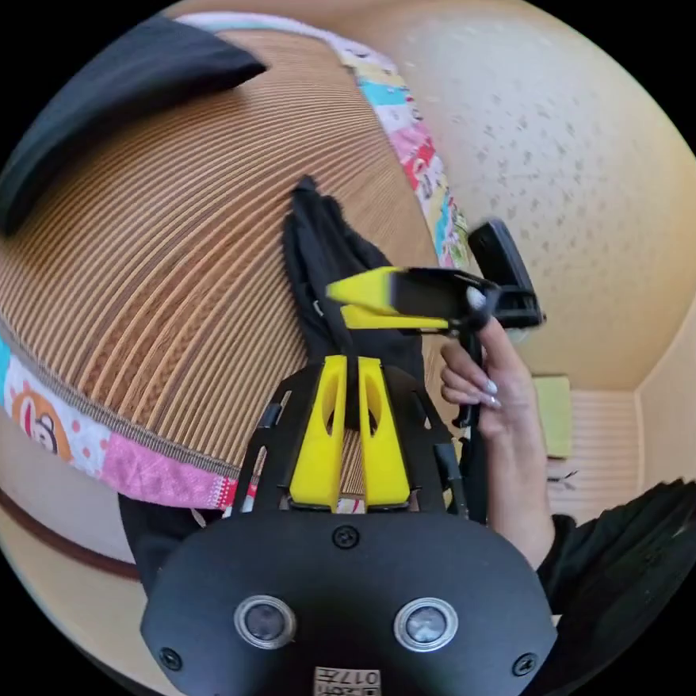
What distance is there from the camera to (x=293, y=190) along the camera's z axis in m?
0.261

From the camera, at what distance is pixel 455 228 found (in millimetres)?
1169

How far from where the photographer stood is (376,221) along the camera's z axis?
44.0 centimetres

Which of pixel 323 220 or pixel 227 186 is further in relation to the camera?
pixel 323 220

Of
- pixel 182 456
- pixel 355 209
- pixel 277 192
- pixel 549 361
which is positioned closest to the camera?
pixel 182 456

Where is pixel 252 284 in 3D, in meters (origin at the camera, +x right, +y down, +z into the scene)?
(-0.103, -0.070, 0.224)

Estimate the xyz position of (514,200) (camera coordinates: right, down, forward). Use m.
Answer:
(1.031, -0.964, 1.003)

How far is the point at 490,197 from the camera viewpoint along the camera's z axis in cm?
107.6

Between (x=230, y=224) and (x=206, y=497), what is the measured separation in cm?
27.9

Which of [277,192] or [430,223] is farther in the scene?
[430,223]

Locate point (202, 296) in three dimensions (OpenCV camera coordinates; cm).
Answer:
(-13.6, -5.0, 18.2)

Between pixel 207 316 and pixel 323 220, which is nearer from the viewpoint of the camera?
pixel 207 316

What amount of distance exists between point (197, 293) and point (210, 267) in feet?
0.094

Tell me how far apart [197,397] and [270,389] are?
84mm

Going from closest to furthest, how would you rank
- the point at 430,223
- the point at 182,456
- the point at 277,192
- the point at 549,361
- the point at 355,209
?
the point at 182,456 → the point at 277,192 → the point at 355,209 → the point at 430,223 → the point at 549,361

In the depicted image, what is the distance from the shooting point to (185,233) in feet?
0.524

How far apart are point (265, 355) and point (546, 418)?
292.8 centimetres

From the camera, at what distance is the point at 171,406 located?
0.155m

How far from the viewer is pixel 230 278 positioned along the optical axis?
0.669ft

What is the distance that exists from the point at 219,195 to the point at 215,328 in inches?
5.55

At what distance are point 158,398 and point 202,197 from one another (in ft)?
0.630

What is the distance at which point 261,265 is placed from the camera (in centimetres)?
23.4

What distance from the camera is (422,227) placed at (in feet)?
2.237
